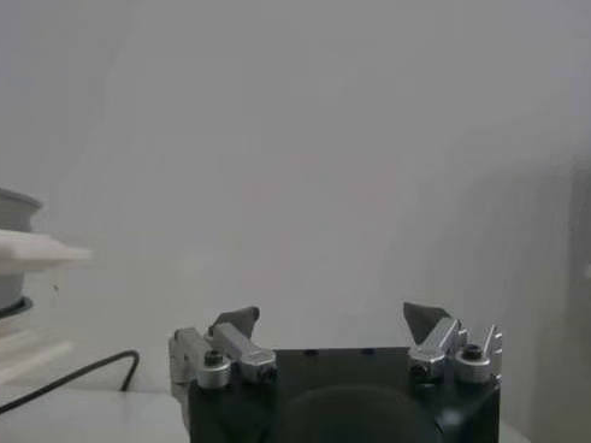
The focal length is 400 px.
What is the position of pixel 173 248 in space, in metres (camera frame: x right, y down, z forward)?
(-0.169, 0.038, 0.568)

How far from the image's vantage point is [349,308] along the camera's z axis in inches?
22.32

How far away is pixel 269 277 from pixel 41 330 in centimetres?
31.2

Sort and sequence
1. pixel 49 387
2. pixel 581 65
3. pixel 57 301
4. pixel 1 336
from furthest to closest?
pixel 581 65, pixel 57 301, pixel 49 387, pixel 1 336

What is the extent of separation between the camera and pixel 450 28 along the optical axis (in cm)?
61.0

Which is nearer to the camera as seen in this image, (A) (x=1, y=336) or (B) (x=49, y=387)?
(A) (x=1, y=336)

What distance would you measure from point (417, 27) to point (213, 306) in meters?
0.519

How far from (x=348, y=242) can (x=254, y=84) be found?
0.269m

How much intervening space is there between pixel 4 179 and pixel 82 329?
0.781ft

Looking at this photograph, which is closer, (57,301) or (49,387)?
(49,387)

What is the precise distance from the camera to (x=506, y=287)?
0.580 m

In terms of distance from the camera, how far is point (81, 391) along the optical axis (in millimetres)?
532

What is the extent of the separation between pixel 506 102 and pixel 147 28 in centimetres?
55.6

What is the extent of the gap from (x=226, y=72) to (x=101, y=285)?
1.147ft

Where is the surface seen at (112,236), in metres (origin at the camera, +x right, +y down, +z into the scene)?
(-0.254, 0.021, 0.568)

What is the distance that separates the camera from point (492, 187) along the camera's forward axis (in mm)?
592

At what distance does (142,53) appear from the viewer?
1.947 ft

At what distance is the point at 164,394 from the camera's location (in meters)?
0.539

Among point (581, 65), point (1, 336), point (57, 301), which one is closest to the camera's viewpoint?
point (1, 336)

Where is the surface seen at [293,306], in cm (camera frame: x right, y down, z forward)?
(-0.2, 12.1, 56.4)

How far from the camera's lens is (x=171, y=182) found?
22.71 inches

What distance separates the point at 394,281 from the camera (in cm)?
57.3

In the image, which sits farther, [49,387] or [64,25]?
[64,25]
